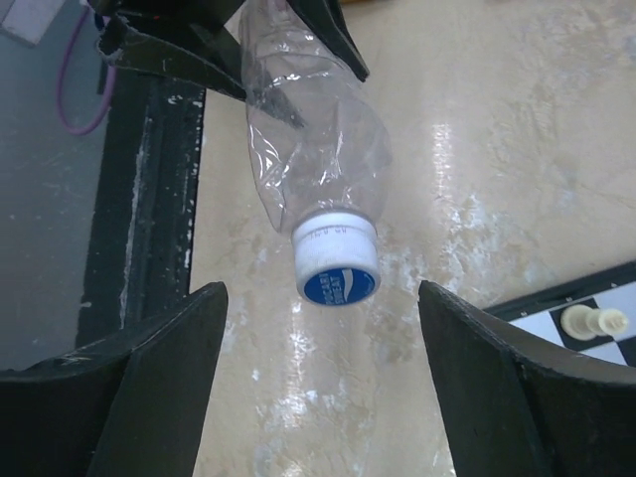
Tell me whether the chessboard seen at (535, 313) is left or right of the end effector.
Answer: Right.
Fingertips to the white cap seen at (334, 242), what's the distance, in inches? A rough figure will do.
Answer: 1 inch.
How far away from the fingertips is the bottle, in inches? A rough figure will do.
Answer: 2 inches.
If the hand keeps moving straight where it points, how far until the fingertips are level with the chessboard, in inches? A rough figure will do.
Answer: 3 inches.
